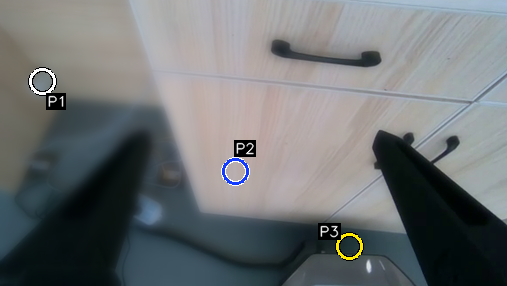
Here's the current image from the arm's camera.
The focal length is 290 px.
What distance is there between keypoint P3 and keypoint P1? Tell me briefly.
About 49.0 inches, straight-line.
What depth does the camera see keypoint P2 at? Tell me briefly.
It's roughly 26.5 inches from the lens.
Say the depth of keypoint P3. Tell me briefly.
It's about 40.4 inches away.
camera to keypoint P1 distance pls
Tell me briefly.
41.4 inches.
